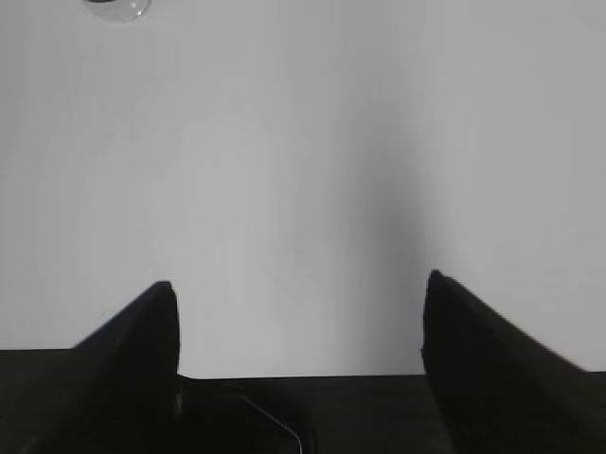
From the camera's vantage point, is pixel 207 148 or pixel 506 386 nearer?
pixel 506 386

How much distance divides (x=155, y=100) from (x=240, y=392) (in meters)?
0.26

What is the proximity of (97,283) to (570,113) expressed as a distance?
422mm

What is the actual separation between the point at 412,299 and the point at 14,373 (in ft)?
1.05

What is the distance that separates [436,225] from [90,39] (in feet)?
1.17

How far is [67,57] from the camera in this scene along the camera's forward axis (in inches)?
17.00

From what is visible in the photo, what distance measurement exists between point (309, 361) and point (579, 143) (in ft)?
0.95

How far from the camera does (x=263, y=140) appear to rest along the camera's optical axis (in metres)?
0.41

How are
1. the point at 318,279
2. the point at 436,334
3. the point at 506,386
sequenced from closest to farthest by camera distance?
the point at 506,386, the point at 436,334, the point at 318,279

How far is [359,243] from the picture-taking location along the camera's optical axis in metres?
0.38

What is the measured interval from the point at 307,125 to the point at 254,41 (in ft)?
0.32

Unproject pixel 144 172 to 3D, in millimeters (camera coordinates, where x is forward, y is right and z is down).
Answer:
(404, -140, -32)

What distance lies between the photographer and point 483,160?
394mm

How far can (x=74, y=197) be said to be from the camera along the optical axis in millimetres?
402

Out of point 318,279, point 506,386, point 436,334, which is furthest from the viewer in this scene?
point 318,279

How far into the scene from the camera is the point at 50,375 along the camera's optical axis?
0.08 metres

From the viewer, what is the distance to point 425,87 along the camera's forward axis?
0.41m

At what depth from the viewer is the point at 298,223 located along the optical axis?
0.39 metres

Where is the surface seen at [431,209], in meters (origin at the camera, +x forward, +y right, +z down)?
(0.387, 0.105, 0.000)

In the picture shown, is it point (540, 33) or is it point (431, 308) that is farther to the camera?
point (540, 33)

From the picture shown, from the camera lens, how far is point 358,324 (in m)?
0.37

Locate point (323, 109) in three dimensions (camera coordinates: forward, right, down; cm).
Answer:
(41.0, 1.6, -8.9)
